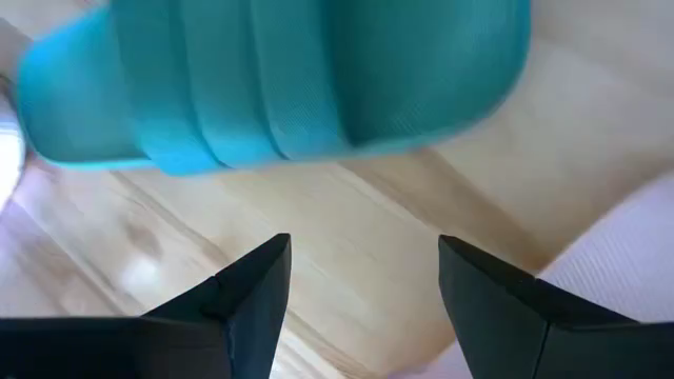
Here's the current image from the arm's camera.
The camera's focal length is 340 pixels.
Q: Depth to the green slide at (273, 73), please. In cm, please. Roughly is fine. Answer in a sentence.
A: The distance between the lens and the green slide at (273, 73) is 11 centimetres.
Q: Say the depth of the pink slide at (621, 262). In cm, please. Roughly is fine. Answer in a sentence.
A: Measured from the camera, the pink slide at (621, 262) is 12 centimetres away.
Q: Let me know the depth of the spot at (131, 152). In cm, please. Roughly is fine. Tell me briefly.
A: The spot at (131, 152) is at a depth of 18 centimetres.
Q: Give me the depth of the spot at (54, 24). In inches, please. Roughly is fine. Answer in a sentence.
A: The distance from the camera to the spot at (54, 24) is 9 inches.
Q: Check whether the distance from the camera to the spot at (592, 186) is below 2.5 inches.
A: Nope
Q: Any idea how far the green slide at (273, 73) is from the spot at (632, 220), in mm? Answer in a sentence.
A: The real-world distance between the green slide at (273, 73) and the spot at (632, 220) is approximately 133 millimetres.
